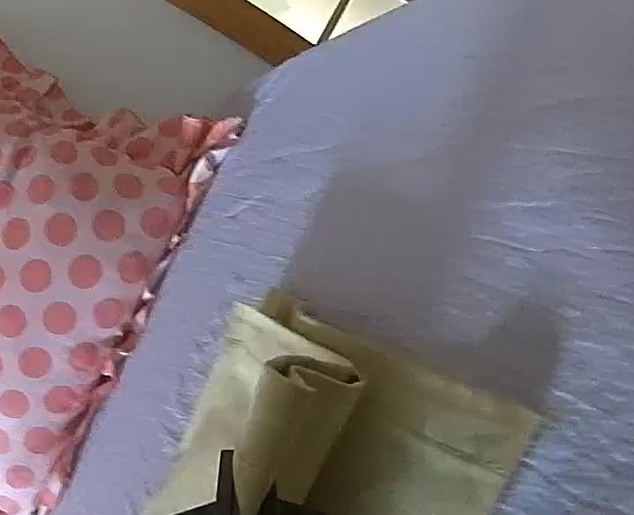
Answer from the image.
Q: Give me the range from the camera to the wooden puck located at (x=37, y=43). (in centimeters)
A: not found
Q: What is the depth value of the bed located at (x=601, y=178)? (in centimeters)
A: 13.8 centimetres
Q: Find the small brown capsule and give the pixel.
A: no small brown capsule in view
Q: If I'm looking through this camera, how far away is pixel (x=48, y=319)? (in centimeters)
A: 41.7 centimetres
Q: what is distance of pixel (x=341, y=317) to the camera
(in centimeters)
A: 20.9 centimetres
